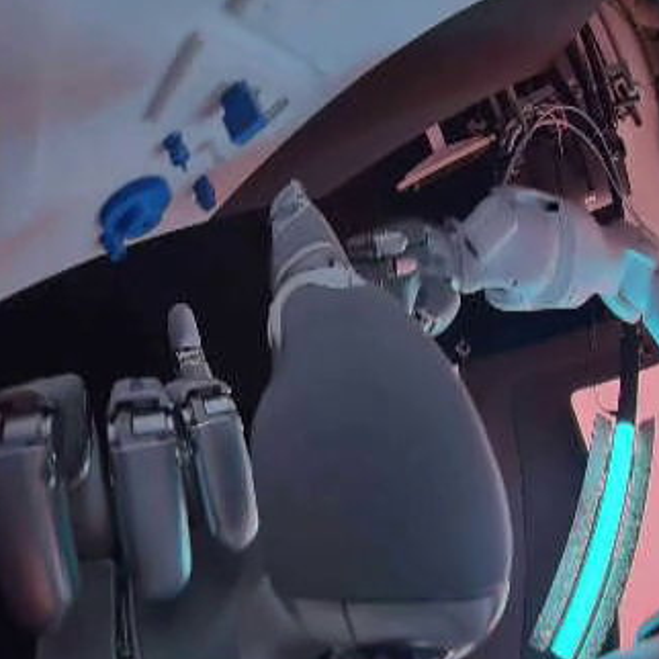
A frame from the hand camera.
Please determine how far apart the small block located at (246,111) and the disc located at (134,215) are. Answer in mm. Leave out the unit.
113
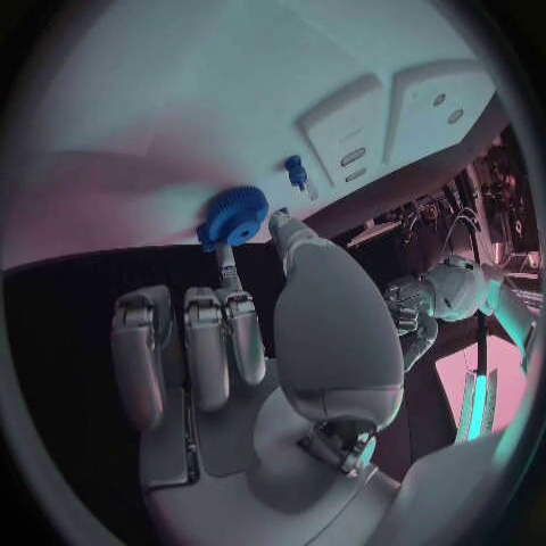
Please determine how far apart pixel (159,216) and the gear located at (233,217) are. Answer in mm. Leave out the unit.
61
